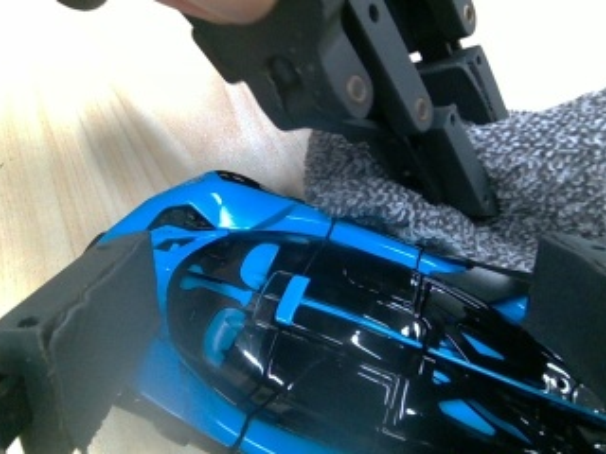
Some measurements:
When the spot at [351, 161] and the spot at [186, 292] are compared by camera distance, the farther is the spot at [351, 161].
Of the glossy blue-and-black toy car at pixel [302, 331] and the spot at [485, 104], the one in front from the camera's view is the glossy blue-and-black toy car at pixel [302, 331].
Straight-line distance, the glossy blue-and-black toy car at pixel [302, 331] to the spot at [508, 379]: 0.041 m.
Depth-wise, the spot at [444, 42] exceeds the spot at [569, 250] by 0.042 m.
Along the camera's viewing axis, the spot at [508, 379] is 0.078 m out.
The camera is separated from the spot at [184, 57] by 0.182 m.
